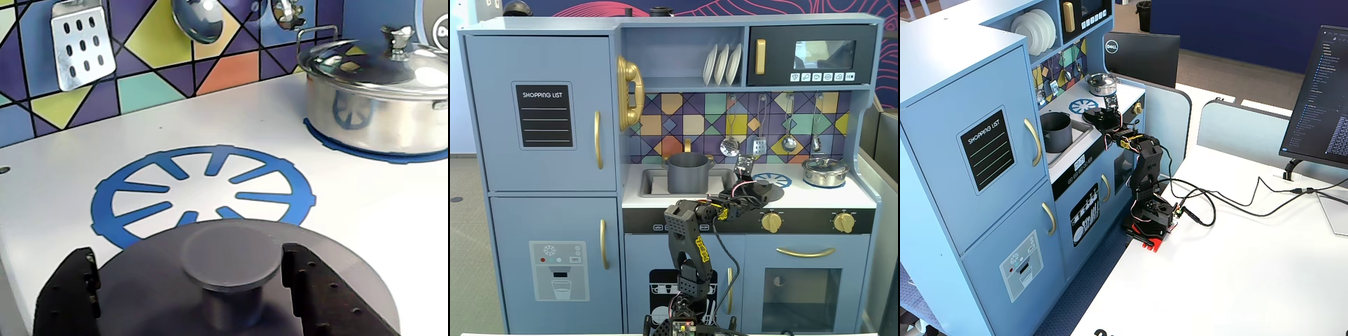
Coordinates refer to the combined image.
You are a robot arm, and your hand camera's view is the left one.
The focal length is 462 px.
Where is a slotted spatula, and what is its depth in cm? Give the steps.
Location: (78, 43)
Opposite edges: (53, 48), (109, 38)
Apparent span = sqrt((109 - 53)^2 + (48 - 38)^2) = 57 px
Real span ≈ 3.1 cm
Depth = focal length * real span / apparent span = 462 * 3.1 / 57 = 25.1 cm
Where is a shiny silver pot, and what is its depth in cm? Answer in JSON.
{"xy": [379, 97], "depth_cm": 21.5}
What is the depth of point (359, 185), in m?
0.207
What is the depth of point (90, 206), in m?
0.197
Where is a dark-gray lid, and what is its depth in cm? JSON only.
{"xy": [357, 281], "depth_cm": 14.6}
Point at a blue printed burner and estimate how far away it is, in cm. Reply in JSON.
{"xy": [202, 193], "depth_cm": 20.4}
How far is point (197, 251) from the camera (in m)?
0.127
